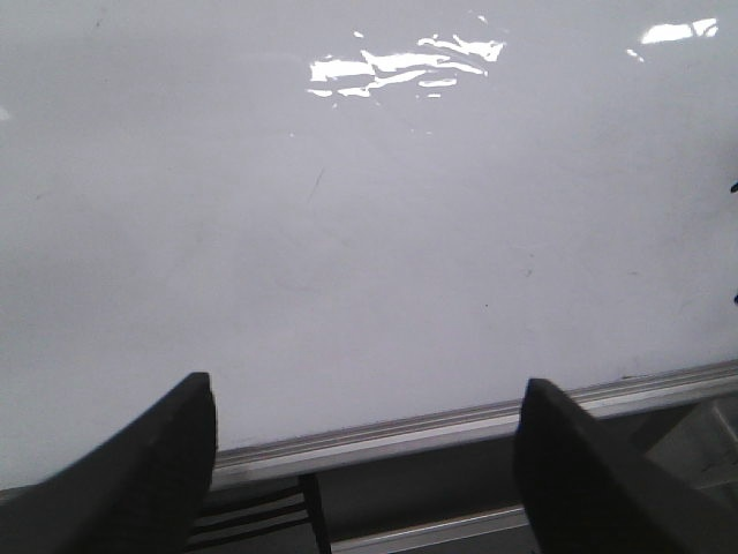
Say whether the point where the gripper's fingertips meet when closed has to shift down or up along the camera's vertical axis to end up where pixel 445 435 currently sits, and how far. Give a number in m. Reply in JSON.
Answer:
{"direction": "down", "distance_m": 0.060}

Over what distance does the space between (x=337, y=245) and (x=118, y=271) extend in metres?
0.10

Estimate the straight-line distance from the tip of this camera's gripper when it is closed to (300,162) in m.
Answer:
0.15

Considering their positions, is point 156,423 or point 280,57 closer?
point 156,423

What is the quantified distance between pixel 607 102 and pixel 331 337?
167 millimetres

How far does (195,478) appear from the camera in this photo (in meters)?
0.10

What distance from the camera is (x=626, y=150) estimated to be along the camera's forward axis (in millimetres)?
267

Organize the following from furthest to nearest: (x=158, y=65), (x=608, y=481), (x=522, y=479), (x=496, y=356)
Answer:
(x=496, y=356) → (x=158, y=65) → (x=522, y=479) → (x=608, y=481)

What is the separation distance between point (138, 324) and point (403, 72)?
162mm

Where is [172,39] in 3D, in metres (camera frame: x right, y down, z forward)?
(-0.078, -0.084, 0.226)

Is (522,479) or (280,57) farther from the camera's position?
(280,57)

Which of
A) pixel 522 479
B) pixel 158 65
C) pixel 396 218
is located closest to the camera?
pixel 522 479

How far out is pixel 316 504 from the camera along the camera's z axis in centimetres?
45.2

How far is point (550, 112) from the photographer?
259mm

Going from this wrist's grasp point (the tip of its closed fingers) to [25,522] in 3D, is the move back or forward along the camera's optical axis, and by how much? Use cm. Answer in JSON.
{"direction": "back", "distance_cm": 5.2}

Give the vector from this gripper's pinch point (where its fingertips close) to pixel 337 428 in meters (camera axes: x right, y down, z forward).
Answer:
(-0.016, 0.055, 0.170)

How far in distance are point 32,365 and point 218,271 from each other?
3.57 inches

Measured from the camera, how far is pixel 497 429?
0.29 meters

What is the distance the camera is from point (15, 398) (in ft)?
0.84

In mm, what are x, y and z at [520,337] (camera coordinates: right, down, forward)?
(76, 42, 287)

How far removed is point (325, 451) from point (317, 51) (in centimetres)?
18.9

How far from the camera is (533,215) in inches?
10.66

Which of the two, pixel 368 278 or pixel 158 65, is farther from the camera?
pixel 368 278

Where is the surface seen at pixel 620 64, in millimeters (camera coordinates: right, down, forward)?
(112, -85, 256)

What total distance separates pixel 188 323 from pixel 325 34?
0.462ft

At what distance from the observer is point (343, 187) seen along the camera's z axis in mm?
253

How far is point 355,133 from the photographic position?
247mm
